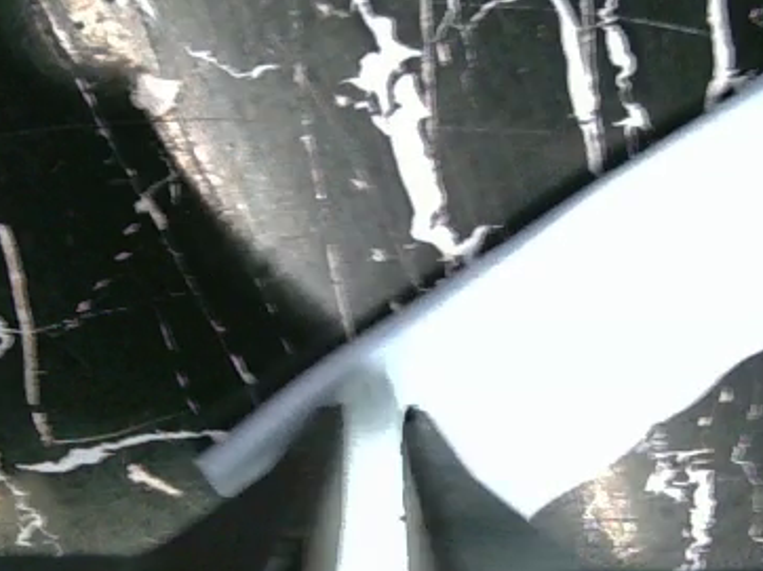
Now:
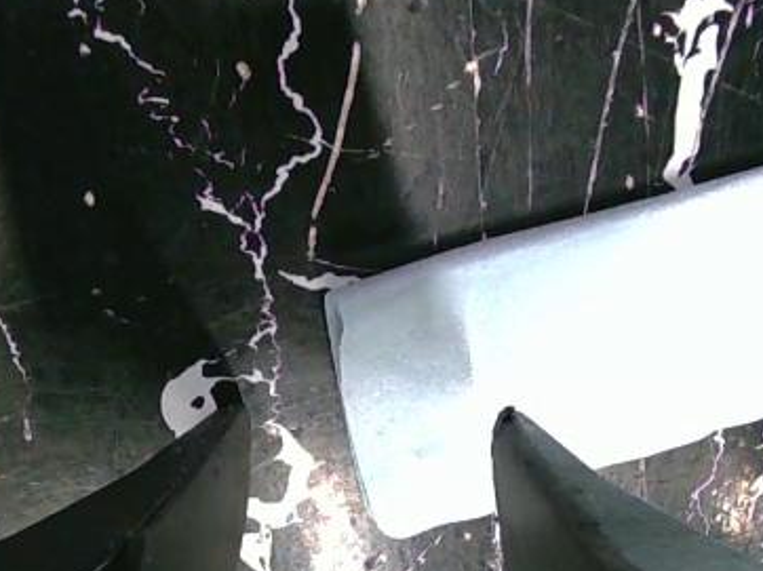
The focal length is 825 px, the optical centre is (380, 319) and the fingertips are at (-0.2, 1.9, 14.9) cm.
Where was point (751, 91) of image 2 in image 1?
[477, 124]
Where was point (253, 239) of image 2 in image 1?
out of view
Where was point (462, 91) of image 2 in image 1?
[144, 231]
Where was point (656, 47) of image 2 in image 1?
[347, 117]
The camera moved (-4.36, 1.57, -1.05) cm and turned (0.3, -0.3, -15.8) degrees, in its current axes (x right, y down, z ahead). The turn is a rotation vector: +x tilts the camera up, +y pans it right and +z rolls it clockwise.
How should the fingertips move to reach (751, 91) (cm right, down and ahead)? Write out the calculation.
Same point in image 1: (477, 124)
Lens distortion: small
With the camera's turn undone = (477, 124) rotated by (-0.3, 0.3, 15.8) degrees = (530, 163)
Shift in x = 530 - 751 = -221 px
Pixels from centre = 530 - 380 = 150 px
Depth = (focal length * move right - pixels from centre * move ahead) / shift = (825 * (-4.36) - 150 * (-1.05)) / (-221) = (-3597 - (-157.5)) / (-221) = -3439.5 / (-221) = 15.6 cm
Right of the camera = (x - centre x) * depth / focal length = (751 - 380) * 15.6 / 825 = 7.0 cm
Down from the camera = (y - centre y) * depth / focal length = (91 - 319) * 15.6 / 825 = -4.3 cm
From the fingertips = (right, down, depth) - fingertips = (7.0, -4.3, 15.6) - (-0.2, 1.9, 14.9) = (7.2, -6.2, 0.7) cm
Between the fingers? no
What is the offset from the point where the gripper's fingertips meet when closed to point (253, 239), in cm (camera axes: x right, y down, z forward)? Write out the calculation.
Same point in image 1: out of view, so can't triangulate
Estimated depth: about 13.5 cm
Right of the camera = (x - centre x) * depth / focal length = (253 - 380) * 13.5 / 825 = -2.1 cm
Down from the camera = (y - centre y) * depth / focal length = (239 - 319) * 13.5 / 825 = -1.3 cm
From the fingertips = (right, down, depth) - fingertips = (-2.1, -1.3, 13.5) - (-0.2, 1.9, 14.9) = (-1.9, -3.2, -1.4) cm
Between the fingers? no
